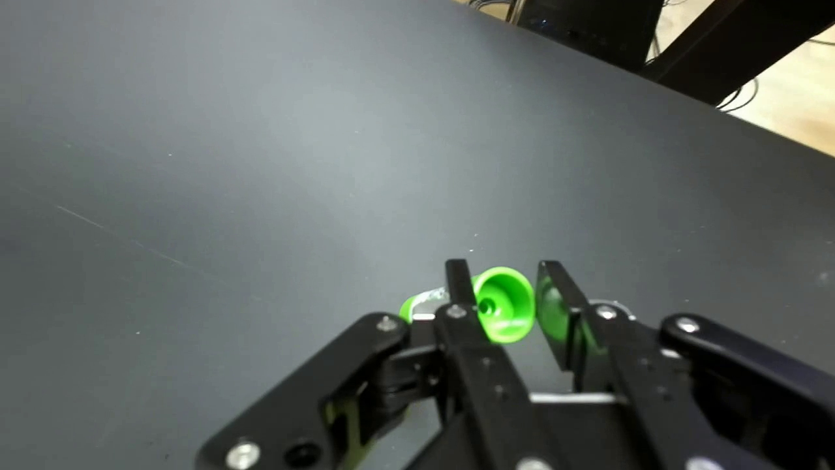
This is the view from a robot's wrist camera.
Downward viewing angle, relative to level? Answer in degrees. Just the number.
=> 74
